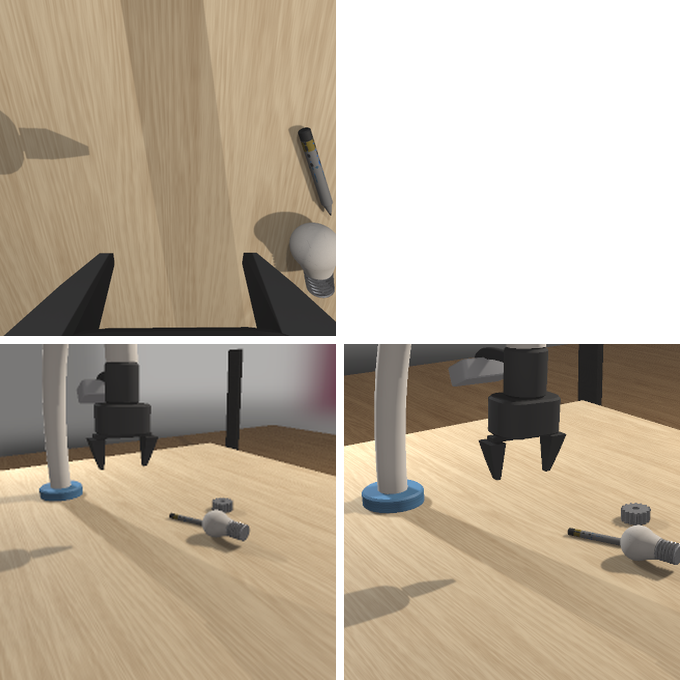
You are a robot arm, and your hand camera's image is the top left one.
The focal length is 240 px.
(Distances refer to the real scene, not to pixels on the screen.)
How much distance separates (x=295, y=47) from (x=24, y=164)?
9.83 inches

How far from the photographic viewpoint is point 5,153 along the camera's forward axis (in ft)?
0.766

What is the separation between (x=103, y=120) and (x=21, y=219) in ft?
0.475

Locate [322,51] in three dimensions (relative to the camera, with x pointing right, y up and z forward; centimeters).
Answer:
(11.4, 8.6, 17.3)

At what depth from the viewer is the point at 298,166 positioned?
210mm

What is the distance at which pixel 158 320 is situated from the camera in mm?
308

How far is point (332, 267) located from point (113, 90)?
23.6 centimetres

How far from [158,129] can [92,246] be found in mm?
150

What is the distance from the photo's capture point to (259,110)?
19.5 cm

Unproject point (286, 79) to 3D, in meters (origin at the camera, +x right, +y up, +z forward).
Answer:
(0.092, 0.069, 0.183)

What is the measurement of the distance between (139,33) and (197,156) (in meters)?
0.106

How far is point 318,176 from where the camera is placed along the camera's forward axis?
0.663ft

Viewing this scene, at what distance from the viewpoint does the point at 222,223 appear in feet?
0.793

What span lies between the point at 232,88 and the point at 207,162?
0.065 metres

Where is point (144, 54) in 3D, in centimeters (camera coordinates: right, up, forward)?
(-1.7, 8.6, 18.8)

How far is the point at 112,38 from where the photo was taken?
0.609 feet

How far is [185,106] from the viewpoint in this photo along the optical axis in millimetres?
200

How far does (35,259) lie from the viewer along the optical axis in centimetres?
28.4
